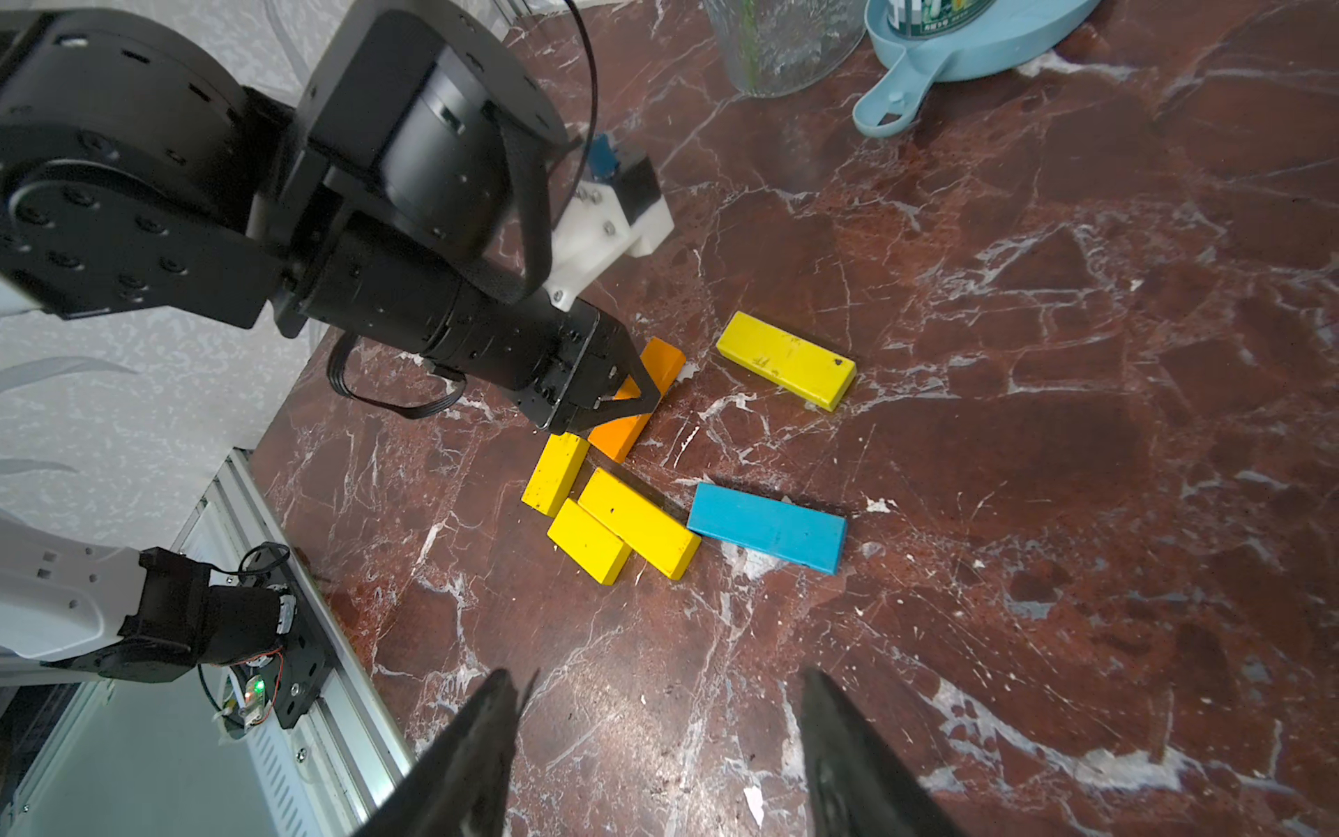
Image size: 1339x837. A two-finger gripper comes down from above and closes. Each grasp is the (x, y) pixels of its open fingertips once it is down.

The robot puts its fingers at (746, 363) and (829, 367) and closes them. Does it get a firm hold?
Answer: No

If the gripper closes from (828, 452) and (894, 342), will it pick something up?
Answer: No

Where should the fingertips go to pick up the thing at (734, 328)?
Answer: [[762, 398], [804, 330]]

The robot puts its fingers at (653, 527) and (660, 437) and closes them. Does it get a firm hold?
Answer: No

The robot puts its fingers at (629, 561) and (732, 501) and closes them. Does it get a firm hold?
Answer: No

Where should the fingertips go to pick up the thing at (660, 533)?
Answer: [[662, 598], [695, 469]]

